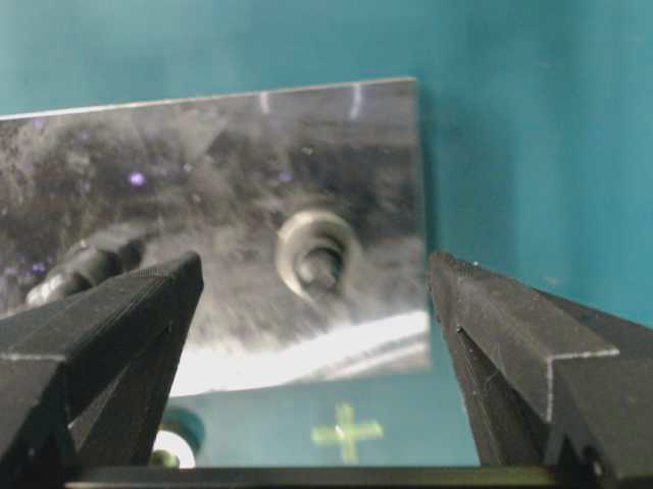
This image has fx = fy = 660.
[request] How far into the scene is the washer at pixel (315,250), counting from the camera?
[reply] about 0.181 meters
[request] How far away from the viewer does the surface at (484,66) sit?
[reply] about 0.230 meters
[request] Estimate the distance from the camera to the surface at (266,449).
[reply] about 0.268 meters
